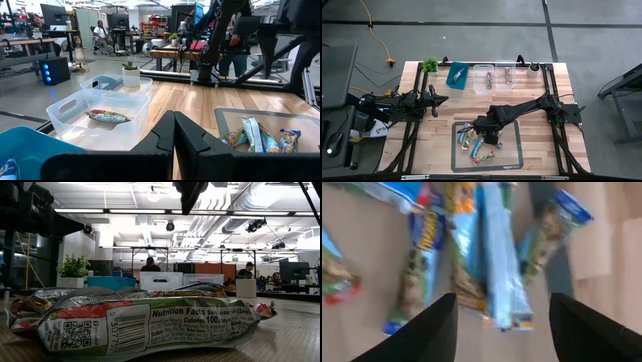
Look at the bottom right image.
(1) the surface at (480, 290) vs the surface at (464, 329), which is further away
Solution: surface at (464, 329)
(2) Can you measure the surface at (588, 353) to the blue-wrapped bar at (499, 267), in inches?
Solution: 6.2
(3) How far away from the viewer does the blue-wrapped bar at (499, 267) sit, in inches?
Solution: 9.1
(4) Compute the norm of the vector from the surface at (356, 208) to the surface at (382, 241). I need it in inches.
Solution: 1.4
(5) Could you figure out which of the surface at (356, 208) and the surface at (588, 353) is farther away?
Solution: surface at (356, 208)
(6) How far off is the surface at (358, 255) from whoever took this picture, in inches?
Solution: 10.3
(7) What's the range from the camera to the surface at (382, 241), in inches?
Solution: 10.2
